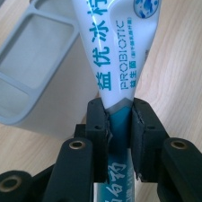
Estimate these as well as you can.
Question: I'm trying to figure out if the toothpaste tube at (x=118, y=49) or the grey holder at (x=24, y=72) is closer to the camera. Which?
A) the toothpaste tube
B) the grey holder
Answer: A) the toothpaste tube

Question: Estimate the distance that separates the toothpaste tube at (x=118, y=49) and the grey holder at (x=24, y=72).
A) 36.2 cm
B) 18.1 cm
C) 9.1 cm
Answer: B) 18.1 cm

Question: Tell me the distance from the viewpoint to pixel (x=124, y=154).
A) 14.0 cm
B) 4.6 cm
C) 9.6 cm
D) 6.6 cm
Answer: C) 9.6 cm

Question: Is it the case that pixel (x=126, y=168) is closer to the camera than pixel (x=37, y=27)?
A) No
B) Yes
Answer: B) Yes

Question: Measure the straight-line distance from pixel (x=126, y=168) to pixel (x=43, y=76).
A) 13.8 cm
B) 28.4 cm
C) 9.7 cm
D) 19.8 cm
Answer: D) 19.8 cm

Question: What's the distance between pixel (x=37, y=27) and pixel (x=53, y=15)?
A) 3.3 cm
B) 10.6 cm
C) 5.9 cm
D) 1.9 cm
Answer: A) 3.3 cm

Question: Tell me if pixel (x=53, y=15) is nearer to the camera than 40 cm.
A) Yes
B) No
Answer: A) Yes

